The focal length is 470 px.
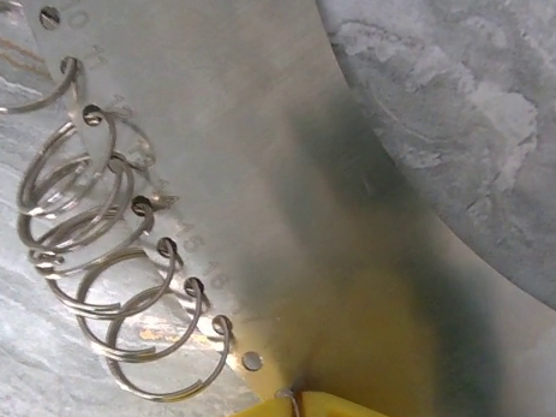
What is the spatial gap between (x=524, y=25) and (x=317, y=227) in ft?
0.16

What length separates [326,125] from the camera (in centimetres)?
8.8

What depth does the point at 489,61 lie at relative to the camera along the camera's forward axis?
81 millimetres

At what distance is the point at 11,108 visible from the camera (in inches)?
3.88

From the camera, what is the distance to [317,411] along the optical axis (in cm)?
8.0

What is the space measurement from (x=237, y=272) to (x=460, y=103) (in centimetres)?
5.2

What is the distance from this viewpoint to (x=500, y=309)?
86 millimetres

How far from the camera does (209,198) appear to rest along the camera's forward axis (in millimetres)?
93

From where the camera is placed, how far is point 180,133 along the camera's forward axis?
0.09 metres

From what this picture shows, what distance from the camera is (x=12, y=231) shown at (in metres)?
0.10

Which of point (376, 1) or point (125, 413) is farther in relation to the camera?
point (125, 413)

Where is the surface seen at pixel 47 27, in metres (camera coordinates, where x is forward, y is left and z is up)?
(0.095, 0.045, 0.035)

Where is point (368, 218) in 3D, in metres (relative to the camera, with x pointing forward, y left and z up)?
(0.088, -0.017, -0.002)

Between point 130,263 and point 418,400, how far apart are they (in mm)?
65

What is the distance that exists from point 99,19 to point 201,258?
0.05 metres

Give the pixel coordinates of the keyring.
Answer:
[125,161]
